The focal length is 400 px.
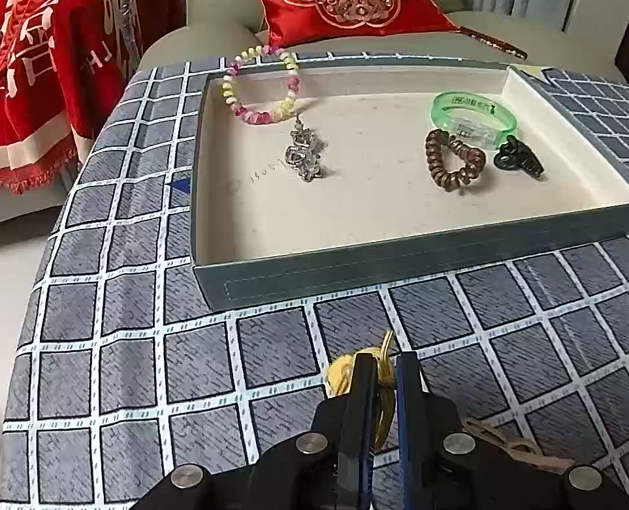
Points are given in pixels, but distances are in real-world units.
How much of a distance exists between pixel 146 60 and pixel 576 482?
2.315ft

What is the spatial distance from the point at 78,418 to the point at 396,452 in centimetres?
15.2

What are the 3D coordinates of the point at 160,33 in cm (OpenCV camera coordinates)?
(-51.5, -68.3, 106.8)

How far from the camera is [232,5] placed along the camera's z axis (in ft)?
2.749

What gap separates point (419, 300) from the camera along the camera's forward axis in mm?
201

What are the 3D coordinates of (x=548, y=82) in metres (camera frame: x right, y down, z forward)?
(0.285, -0.223, 0.410)

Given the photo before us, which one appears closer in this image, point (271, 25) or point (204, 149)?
point (204, 149)

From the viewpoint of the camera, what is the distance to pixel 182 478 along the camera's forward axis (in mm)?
71

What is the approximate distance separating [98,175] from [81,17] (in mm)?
570

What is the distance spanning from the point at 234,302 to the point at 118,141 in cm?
20.3

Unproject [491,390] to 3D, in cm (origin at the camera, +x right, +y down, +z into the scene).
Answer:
(8.0, 6.4, 16.6)

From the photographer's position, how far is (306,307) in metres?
0.201

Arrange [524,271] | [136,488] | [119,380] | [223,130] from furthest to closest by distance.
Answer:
[223,130], [524,271], [119,380], [136,488]

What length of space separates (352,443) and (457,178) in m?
0.203

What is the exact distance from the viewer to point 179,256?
0.741ft

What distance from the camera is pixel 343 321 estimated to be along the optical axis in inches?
7.63

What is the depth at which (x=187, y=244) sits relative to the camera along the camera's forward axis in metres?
0.231

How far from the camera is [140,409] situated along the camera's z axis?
0.166 metres

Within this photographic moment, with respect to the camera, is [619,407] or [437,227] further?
[437,227]

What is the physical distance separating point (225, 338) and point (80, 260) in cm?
11.5

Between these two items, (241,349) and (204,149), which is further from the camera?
(204,149)

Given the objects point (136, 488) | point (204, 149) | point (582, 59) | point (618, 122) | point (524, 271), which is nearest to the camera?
point (136, 488)

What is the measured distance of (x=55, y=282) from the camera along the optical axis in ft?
0.688
